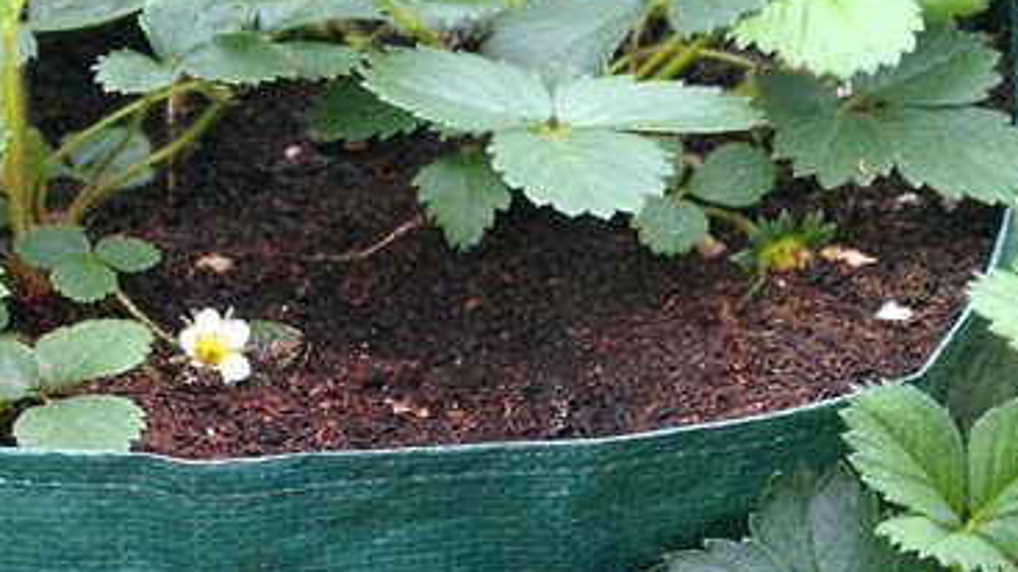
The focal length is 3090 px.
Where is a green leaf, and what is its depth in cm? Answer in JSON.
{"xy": [558, 123], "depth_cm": 62.1}
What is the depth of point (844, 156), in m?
0.65
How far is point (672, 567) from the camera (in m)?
0.58
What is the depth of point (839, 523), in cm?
57.9
